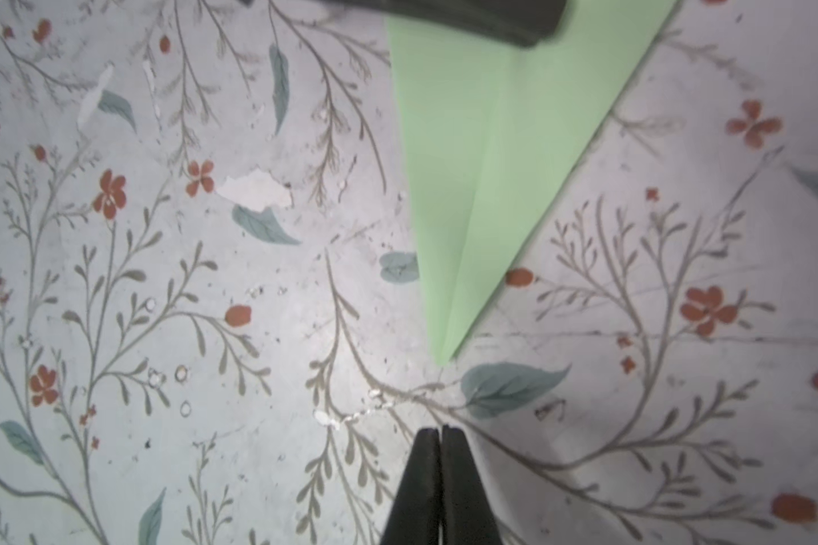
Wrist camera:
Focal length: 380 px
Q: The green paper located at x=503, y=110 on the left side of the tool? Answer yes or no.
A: No.
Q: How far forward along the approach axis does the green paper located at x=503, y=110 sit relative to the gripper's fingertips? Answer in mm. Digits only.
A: 65
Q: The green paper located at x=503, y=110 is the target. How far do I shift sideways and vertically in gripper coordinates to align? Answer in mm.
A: 22 to the right, 64 up
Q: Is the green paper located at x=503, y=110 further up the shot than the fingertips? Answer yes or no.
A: Yes.
